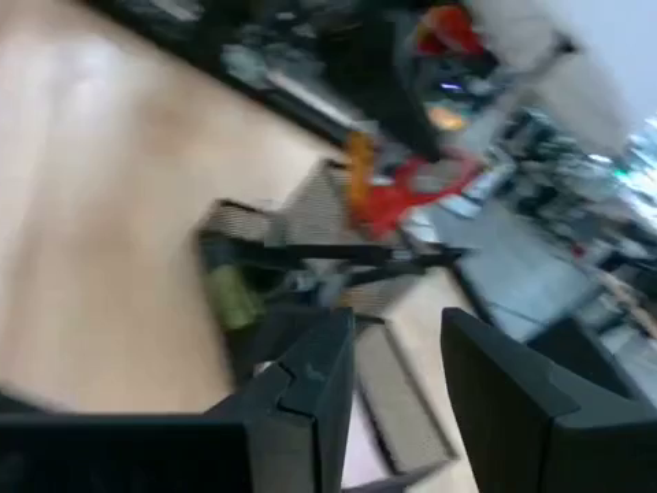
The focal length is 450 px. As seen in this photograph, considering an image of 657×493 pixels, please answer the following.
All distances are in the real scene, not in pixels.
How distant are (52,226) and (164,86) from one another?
0.849 ft

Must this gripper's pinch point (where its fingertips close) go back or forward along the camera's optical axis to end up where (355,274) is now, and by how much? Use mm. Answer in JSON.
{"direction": "forward", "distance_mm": 173}

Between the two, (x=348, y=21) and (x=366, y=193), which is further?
(x=366, y=193)

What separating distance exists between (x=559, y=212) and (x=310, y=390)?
15.432 ft

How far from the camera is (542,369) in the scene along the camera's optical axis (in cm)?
6.9

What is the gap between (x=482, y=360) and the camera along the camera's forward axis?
77mm

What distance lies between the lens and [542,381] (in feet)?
0.21

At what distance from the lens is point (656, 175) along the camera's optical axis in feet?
10.53

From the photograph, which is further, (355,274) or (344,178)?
(344,178)

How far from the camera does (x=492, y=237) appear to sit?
456.6 centimetres

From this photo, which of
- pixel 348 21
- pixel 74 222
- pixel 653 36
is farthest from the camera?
pixel 653 36

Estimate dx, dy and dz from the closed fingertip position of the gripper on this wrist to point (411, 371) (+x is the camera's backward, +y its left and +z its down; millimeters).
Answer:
(-187, -39, 66)

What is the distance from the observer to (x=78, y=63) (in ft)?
1.28

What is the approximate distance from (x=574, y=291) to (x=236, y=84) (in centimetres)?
515.0

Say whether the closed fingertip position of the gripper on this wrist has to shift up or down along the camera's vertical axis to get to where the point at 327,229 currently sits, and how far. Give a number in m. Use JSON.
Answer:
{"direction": "up", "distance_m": 0.031}

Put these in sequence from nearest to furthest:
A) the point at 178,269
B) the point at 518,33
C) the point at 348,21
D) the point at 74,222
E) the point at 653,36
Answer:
the point at 348,21 → the point at 74,222 → the point at 178,269 → the point at 653,36 → the point at 518,33

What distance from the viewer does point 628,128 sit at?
412mm

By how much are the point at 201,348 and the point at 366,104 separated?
0.571 feet

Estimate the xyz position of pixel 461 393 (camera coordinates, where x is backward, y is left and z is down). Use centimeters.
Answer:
(-8.8, -2.7, 3.0)

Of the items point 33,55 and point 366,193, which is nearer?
point 366,193

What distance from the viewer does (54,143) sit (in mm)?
305

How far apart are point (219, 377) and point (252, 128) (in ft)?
1.16

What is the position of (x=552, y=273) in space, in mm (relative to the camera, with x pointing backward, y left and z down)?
(-4890, -2557, 305)

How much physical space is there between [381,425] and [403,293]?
89 millimetres

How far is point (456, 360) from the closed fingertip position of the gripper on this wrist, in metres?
0.02

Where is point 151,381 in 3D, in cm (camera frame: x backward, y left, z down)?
(-23.1, 9.1, 6.9)

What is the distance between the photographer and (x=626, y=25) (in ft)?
1.22
